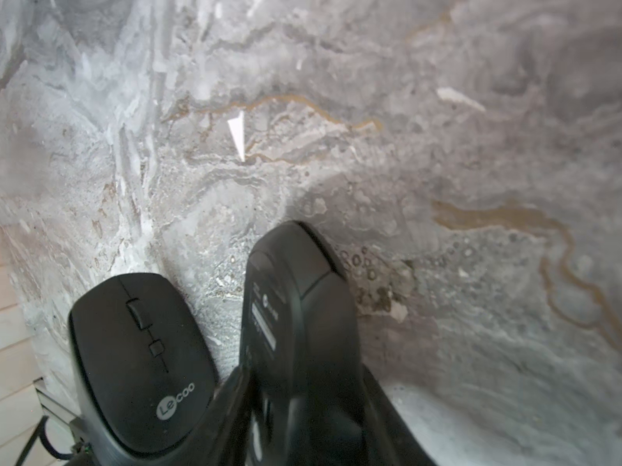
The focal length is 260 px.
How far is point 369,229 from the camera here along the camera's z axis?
0.094 meters

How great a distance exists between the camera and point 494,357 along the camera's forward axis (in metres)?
0.083

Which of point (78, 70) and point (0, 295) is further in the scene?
point (0, 295)

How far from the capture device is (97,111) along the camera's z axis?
16.7 centimetres

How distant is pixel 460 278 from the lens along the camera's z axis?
0.082 meters

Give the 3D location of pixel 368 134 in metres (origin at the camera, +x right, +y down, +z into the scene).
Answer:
(0.019, -0.031, 0.087)

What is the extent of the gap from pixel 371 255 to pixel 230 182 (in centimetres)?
7.2

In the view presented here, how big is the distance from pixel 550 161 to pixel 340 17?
7.2 centimetres

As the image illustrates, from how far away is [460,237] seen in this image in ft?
0.263

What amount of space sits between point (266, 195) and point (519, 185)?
86 millimetres

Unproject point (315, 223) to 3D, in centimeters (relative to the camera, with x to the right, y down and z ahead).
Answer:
(0.2, -0.4, 10.4)

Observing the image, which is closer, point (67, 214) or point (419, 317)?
point (419, 317)

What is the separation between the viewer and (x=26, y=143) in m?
0.243

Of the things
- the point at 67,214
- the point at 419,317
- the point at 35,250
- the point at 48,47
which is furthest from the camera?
the point at 35,250

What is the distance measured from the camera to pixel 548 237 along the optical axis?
0.231ft

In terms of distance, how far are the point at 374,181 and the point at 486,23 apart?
1.83 inches

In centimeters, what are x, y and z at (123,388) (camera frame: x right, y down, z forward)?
(-8.7, 6.7, 11.9)

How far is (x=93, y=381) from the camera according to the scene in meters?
0.114

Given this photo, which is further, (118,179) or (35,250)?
(35,250)

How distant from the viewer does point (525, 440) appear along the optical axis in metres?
0.083

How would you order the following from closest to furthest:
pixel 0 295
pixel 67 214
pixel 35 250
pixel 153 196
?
1. pixel 153 196
2. pixel 67 214
3. pixel 35 250
4. pixel 0 295

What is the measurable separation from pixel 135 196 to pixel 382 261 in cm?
15.9

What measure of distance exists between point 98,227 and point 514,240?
10.13 inches
